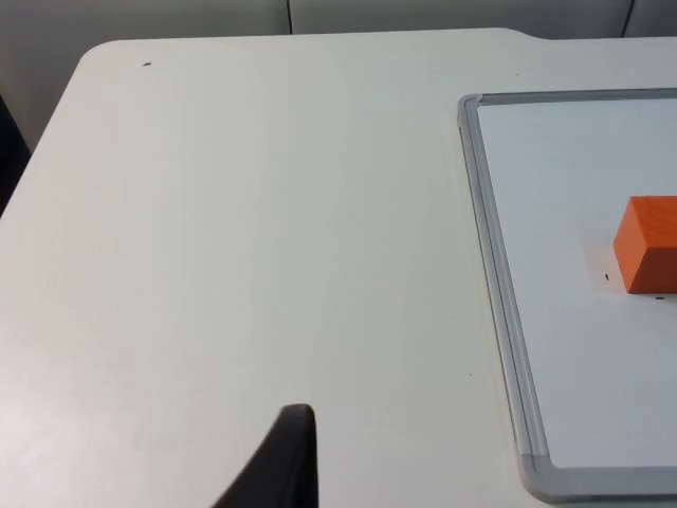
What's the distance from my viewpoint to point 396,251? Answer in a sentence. In camera coordinates, point 396,251 has a depth of 0.517 m.
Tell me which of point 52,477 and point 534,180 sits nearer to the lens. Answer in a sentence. Checking point 52,477 against point 534,180, the one with less depth is point 52,477.
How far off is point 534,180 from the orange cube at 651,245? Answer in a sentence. The distance from the orange cube at 651,245 to point 534,180 is 0.145 m.
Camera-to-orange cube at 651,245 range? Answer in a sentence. The z-distance from the camera to the orange cube at 651,245 is 0.432 m.
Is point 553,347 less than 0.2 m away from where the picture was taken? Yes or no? no
